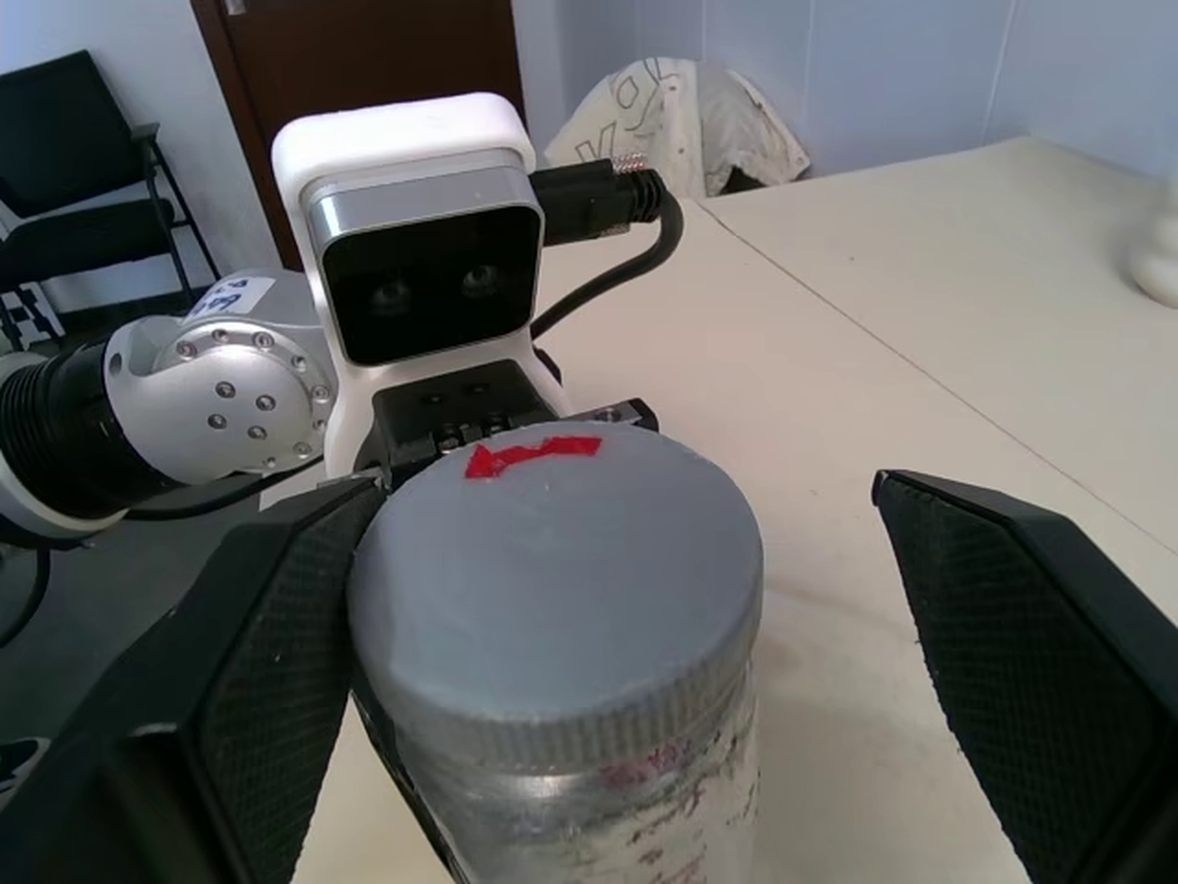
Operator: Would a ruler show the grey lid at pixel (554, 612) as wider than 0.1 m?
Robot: no
